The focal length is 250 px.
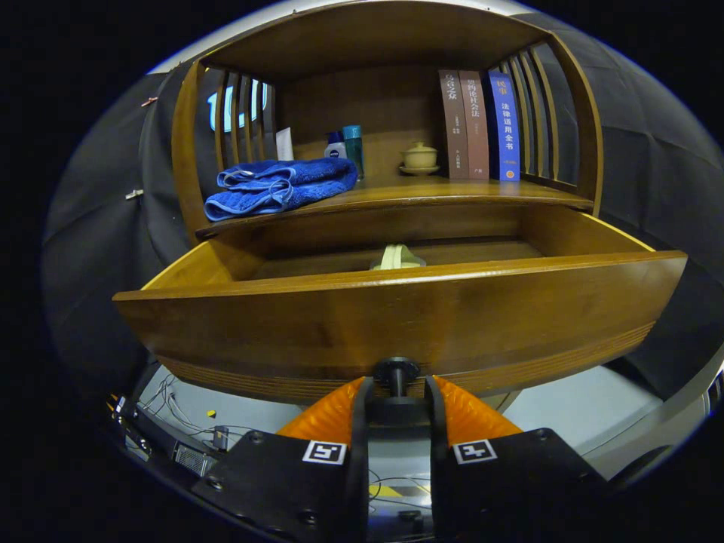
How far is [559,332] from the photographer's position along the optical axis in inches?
4.22

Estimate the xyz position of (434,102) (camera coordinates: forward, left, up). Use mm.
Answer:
(425, -143, 454)

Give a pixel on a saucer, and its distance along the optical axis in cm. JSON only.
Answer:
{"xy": [418, 170], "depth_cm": 43.6}

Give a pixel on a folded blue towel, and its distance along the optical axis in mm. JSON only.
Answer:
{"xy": [280, 187], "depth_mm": 268}

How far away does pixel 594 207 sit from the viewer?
0.635ft

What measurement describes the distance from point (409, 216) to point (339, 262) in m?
0.141

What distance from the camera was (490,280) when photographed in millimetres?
99

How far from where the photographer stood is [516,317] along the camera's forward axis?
0.106 metres

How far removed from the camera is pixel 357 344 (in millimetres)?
126

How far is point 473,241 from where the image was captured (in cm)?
38.0

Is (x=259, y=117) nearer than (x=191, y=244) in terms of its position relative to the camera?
No

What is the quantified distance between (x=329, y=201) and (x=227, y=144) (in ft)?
0.909

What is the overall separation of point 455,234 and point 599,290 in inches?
12.49

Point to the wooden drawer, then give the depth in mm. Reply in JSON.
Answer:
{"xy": [397, 317], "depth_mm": 115}

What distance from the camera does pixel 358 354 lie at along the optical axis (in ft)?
0.423

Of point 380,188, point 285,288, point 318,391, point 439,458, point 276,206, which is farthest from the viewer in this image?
point 380,188

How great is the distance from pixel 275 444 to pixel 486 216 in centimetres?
42.8

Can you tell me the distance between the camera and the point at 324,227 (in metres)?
0.413

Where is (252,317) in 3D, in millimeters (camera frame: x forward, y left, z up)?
(127, 62, -29)

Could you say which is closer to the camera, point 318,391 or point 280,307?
point 280,307
